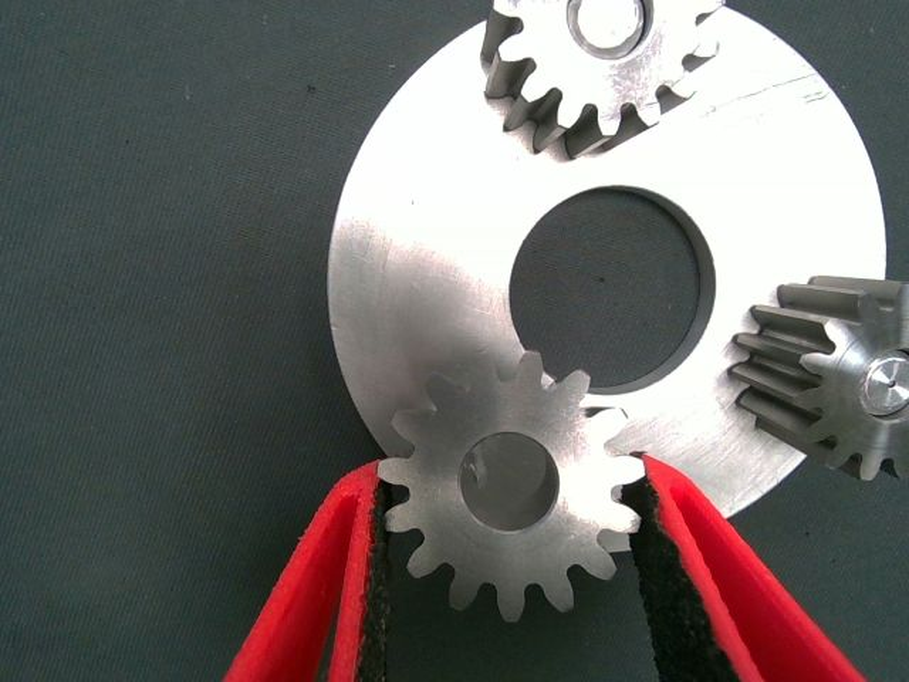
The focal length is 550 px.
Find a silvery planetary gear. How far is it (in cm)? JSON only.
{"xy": [509, 543], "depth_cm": 8.5}
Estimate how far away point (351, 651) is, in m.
0.061
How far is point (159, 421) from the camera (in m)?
0.147
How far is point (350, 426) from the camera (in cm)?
14.6
